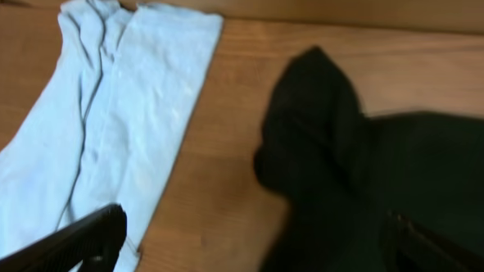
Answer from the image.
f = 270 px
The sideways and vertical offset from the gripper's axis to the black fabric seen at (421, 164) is 6.2 in to the right and 2.8 in down.
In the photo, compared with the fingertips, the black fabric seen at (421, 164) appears higher.
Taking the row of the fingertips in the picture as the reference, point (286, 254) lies below it.
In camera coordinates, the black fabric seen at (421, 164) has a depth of 9.8 in.
